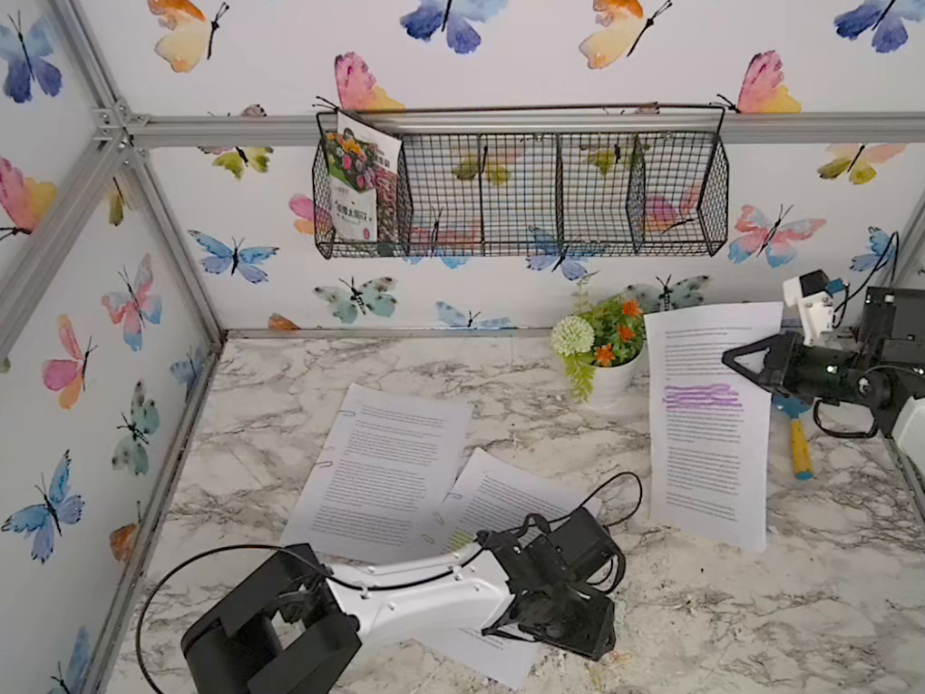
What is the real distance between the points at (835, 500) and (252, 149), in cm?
100.2
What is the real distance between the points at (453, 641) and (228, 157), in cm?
76.0
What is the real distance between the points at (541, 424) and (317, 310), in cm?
45.8
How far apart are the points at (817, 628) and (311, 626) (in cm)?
69.1
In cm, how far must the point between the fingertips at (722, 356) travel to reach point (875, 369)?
21.4
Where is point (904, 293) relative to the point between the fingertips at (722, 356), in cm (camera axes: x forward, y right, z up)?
-18.1, 12.1, 5.0
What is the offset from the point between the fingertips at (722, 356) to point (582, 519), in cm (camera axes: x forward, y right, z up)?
-15.8, -19.1, -17.4
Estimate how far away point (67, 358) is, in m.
0.89
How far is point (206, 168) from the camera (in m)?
1.01
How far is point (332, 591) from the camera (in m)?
0.48
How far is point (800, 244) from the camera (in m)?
1.13
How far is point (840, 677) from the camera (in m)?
0.85
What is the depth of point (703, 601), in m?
0.92
